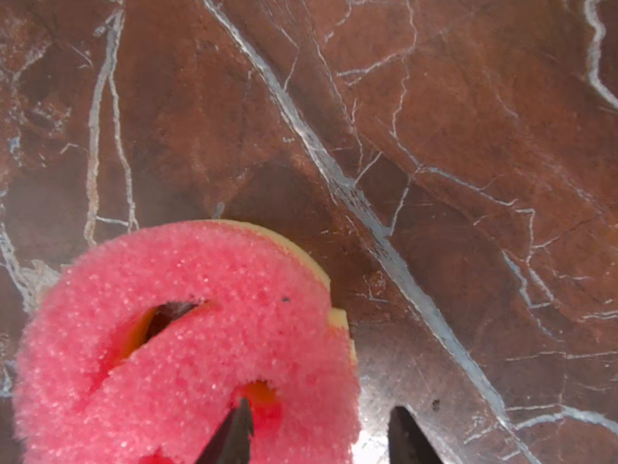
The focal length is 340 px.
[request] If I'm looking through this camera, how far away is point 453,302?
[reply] About 12.6 centimeters.
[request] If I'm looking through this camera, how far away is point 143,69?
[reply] About 12.8 centimeters.
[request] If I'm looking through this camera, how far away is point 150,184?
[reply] About 13.1 centimeters.
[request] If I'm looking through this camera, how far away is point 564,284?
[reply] About 12.2 centimeters.
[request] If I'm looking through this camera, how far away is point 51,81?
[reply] About 13.1 centimeters.
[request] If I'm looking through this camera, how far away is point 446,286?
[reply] About 12.6 centimeters.
